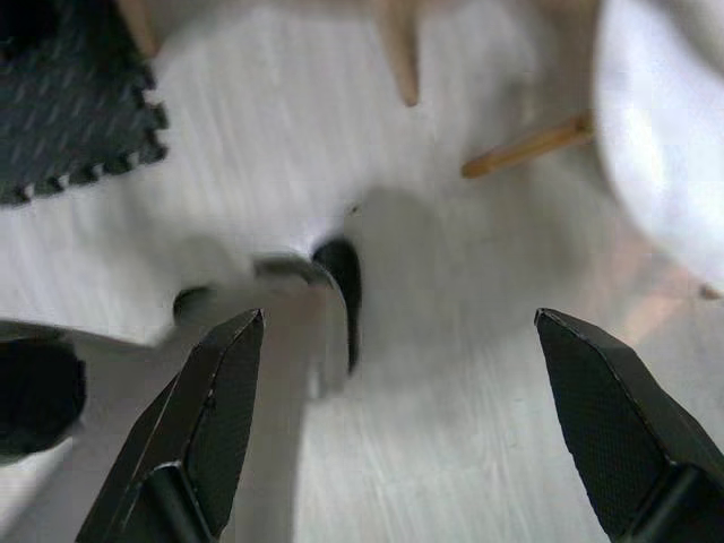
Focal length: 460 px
the point at (525, 365) camera range (cm): 66.3
viewer distance to the point at (310, 232) (cm): 64.9
the point at (364, 151) depth value (cm): 63.4
distance camera to the point at (680, 454) (cm): 6.6
